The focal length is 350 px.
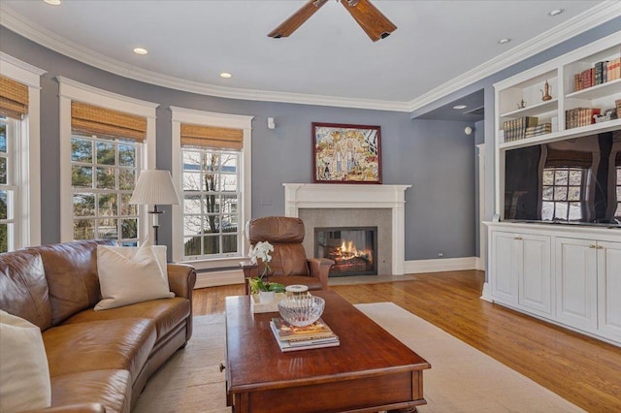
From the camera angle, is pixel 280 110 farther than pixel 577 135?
Yes

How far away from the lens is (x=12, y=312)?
172 cm

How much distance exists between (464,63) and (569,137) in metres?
1.47

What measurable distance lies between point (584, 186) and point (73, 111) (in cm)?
505

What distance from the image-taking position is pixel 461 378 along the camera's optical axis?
229cm

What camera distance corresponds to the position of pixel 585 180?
10.4 ft

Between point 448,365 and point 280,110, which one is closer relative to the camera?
point 448,365

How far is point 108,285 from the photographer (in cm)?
242

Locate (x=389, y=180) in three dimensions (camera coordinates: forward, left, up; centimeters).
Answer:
(580, -129, 42)

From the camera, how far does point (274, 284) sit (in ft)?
7.93

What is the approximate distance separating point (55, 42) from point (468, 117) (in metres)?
5.65

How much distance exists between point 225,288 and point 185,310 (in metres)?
2.28

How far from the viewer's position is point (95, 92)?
395cm

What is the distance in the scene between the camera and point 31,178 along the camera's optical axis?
3268 millimetres

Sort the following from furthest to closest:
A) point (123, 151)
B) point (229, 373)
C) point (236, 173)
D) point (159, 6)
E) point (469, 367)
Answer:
point (236, 173)
point (123, 151)
point (159, 6)
point (469, 367)
point (229, 373)

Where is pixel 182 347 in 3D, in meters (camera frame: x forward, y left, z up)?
(2.78, 1.00, -1.11)

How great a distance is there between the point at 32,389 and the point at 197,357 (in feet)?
5.62

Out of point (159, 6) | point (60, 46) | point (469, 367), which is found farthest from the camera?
point (60, 46)

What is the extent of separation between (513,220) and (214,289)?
12.5 feet

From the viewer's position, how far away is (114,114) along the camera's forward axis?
414 centimetres

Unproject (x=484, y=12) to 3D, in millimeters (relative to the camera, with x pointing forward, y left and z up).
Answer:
(3049, -1497, 1672)

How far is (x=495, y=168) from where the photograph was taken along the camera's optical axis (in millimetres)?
4215
